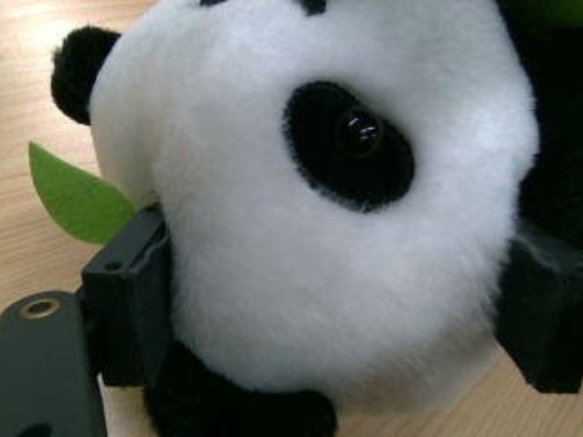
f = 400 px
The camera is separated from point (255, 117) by 68 mm.
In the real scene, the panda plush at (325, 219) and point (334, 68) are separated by 26 mm, point to point.
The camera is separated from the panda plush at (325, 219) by 68 mm.
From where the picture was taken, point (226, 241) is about 72 mm away.
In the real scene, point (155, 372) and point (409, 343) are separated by 47 mm, point to point.
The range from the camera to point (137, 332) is 67 mm.
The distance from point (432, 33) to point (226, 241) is 51 mm.
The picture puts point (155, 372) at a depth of 74 mm.
